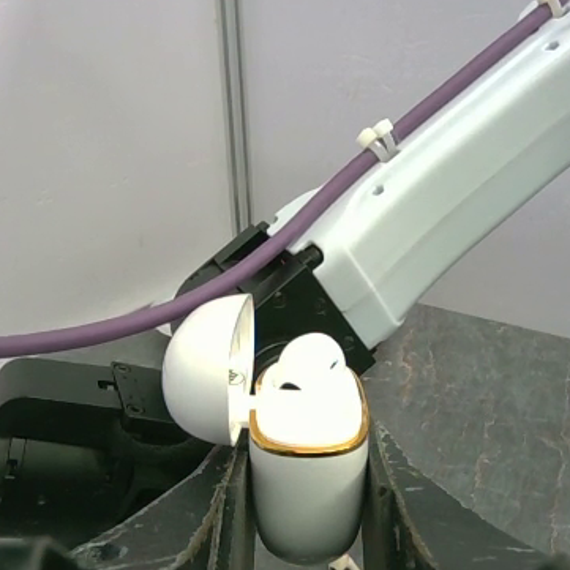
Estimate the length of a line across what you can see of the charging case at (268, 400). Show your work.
Real size ≈ 5.1 cm
Endpoints: (201, 307), (359, 525)
Apparent size = √((359 − 201)² + (525 − 307)²) = 269 px
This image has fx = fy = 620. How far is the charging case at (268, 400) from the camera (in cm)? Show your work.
Depth = focal length × real size / apparent size = 620 × 5.1 / 269 = 11.8 cm
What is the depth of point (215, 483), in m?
0.10
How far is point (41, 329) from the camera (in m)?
0.82
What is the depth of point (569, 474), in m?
0.57
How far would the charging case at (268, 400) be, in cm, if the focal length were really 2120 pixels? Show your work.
Depth = focal length × real size / apparent size = 2120 × 5.1 / 269 = 40.2 cm
